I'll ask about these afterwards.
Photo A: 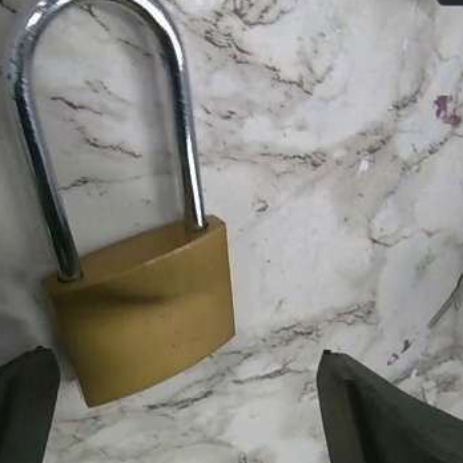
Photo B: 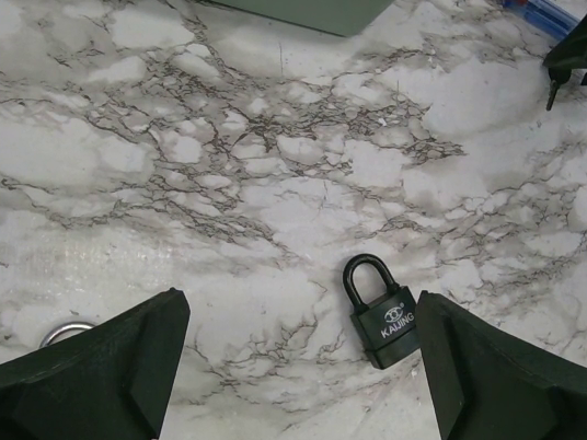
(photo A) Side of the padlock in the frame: left.
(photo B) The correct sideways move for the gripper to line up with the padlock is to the right.
